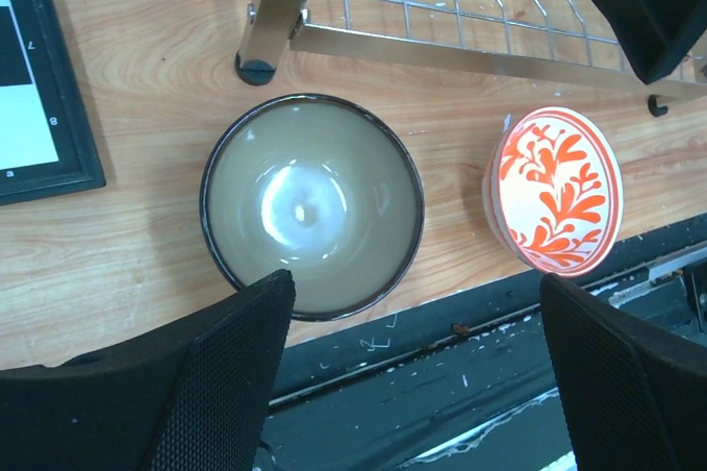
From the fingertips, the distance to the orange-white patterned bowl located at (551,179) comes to 23.0 cm.
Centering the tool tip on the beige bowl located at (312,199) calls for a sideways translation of 6.3 cm left.
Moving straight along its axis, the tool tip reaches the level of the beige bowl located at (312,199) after 10.2 cm.
